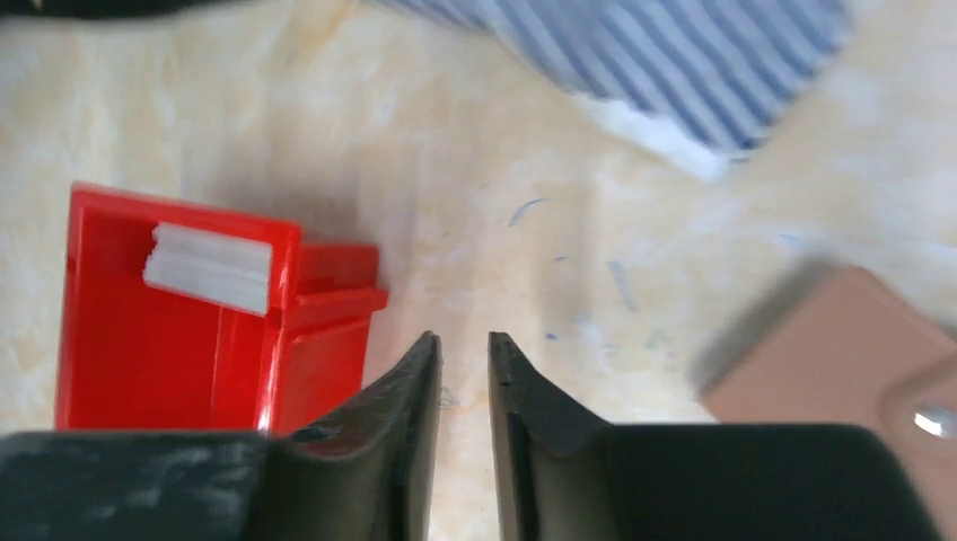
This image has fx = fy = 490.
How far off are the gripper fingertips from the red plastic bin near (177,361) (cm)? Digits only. 19.8
